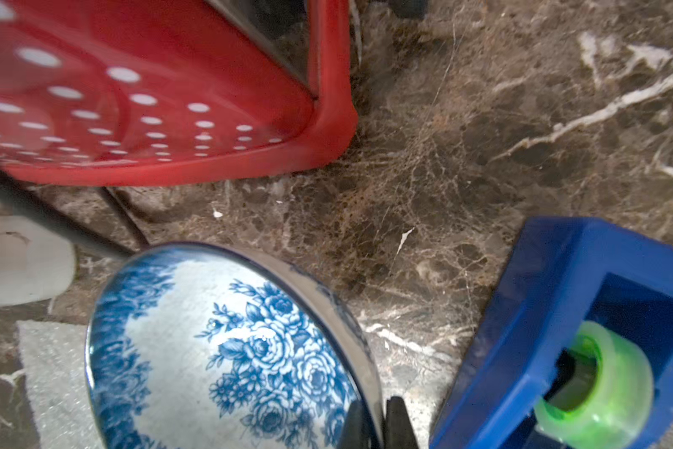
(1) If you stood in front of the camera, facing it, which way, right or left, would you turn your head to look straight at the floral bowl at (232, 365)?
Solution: right
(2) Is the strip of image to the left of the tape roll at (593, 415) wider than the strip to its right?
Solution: yes
